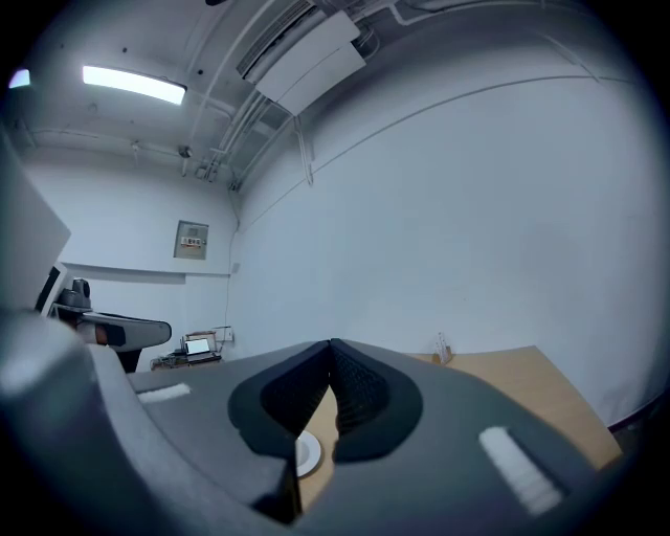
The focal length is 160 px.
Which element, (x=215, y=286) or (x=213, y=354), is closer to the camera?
(x=213, y=354)

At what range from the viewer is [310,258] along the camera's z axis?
3.631 ft

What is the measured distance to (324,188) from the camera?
1.08 metres

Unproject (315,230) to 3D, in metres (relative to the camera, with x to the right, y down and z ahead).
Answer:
(-0.125, -0.243, 1.095)

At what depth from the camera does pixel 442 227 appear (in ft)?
1.99

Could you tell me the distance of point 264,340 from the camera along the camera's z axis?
1450mm

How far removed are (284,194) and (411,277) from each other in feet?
4.37

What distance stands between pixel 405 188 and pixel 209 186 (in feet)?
8.64

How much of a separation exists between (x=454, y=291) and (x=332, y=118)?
1587mm

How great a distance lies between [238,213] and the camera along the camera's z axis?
2.20 metres

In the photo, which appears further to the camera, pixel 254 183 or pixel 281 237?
pixel 254 183

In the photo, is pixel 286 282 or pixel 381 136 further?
pixel 286 282

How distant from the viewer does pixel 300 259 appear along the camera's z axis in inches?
46.03

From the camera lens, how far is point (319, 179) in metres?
1.11

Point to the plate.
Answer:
[307,452]

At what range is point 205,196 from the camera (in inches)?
72.31

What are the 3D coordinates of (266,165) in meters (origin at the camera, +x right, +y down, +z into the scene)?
(-0.860, -1.280, 1.751)

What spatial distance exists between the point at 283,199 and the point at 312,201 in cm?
44.3
